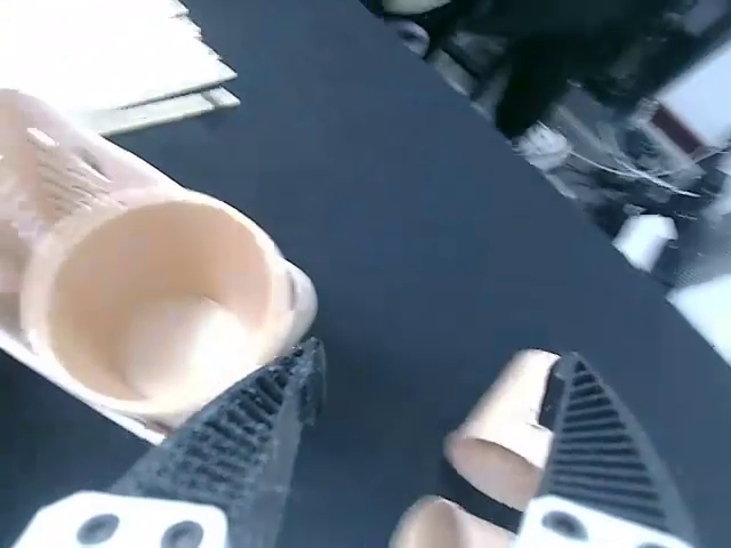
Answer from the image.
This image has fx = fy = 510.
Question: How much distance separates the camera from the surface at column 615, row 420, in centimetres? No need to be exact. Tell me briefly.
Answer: About 10 cm from the camera.

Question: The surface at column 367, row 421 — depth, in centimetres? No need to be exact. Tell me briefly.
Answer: Looks like 34 cm.

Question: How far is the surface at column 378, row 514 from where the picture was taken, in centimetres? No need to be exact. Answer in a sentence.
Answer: I'd say 32 cm.

